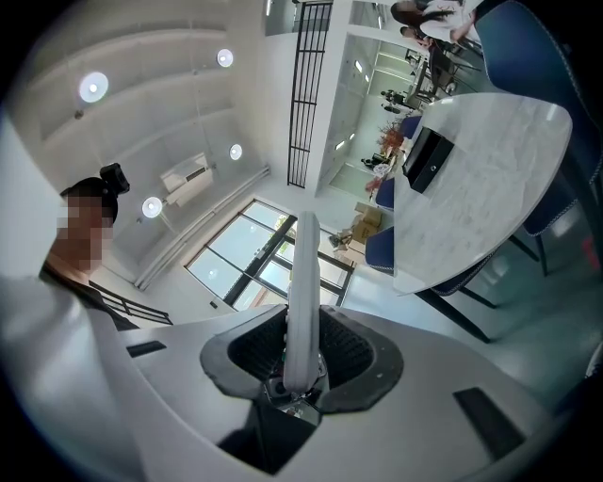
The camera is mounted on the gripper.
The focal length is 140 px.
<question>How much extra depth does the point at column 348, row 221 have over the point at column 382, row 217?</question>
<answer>1.01 metres.</answer>
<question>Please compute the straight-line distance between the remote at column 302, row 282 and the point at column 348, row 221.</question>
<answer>4.66 metres.</answer>
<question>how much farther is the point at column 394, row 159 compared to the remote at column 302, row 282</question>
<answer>2.23 metres.</answer>
